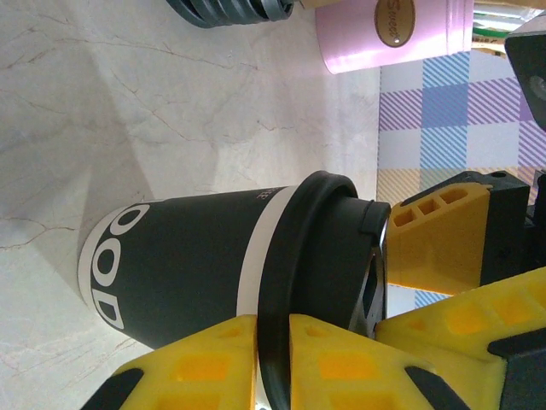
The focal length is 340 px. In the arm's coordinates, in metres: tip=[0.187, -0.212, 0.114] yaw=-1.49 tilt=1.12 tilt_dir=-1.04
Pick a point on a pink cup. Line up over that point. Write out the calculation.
Pink cup: pixel (350, 25)
Where the gripper would land: (191, 315)
Error right in the image ≈ 0.295 m
Error up in the image ≈ 0.220 m
Image right, in the arm's axes = (cos(yaw), sin(yaw)) = (cos(-1.49), sin(-1.49)) = (0.081, -0.997)
Image up, in the arm's axes = (-sin(yaw), cos(yaw)) = (0.997, 0.081)
Move = error right · image right + error up · image up = 0.295 · (0.081, -0.997) + 0.220 · (0.997, 0.081) = (0.243, -0.276) m
Target = tip + move = (0.187, -0.212) + (0.243, -0.276) = (0.430, -0.488) m
Length of the move = √(0.243² + (-0.276)²) = 0.368 m
Already lined up (within 0.02 m)? 0.368 ≥ 0.02, so no
